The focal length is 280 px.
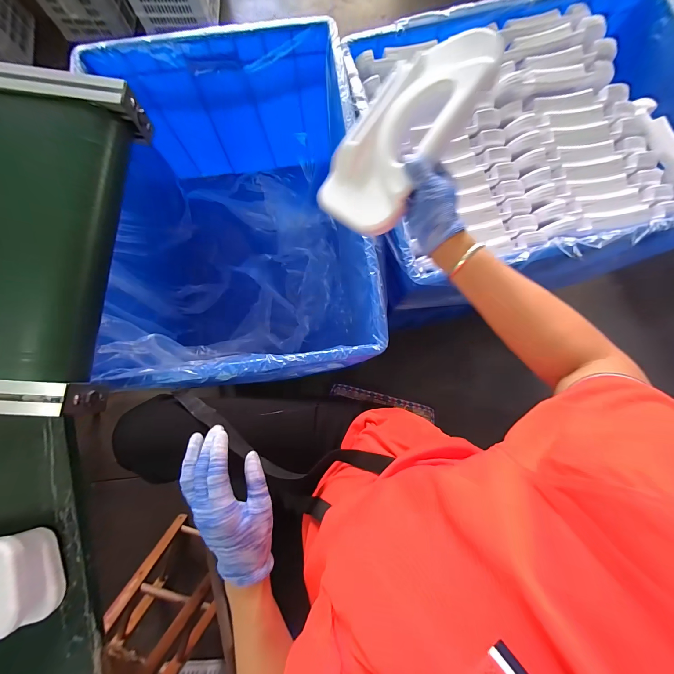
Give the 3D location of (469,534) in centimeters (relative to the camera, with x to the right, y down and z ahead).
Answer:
(7.9, 11.7, 16.9)

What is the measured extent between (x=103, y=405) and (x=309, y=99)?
0.831 metres

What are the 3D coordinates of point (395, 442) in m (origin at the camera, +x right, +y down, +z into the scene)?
(0.082, 0.147, 0.398)

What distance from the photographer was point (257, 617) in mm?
283

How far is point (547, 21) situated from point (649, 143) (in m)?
0.344

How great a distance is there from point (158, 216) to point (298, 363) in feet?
2.087

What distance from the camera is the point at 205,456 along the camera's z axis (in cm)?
30.0

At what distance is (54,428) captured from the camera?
1.439 ft

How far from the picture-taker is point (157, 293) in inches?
28.24

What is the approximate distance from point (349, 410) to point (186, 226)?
79.7cm

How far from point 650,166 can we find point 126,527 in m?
1.842

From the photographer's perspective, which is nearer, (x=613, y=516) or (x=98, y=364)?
(x=613, y=516)

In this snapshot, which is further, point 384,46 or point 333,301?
point 333,301

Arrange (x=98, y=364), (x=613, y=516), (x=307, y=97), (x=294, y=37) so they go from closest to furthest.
(x=613, y=516), (x=98, y=364), (x=294, y=37), (x=307, y=97)

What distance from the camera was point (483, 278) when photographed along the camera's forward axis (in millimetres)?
330

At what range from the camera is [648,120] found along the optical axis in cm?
59.6

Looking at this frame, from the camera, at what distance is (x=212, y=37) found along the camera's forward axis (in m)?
0.595

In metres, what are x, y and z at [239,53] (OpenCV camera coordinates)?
(-0.215, -0.625, 0.625)

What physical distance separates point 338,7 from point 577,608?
2.423 meters

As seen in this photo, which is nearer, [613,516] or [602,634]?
[602,634]

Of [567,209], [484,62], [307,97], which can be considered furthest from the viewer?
[307,97]

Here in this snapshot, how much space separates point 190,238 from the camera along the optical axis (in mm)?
908

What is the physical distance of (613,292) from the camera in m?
1.360
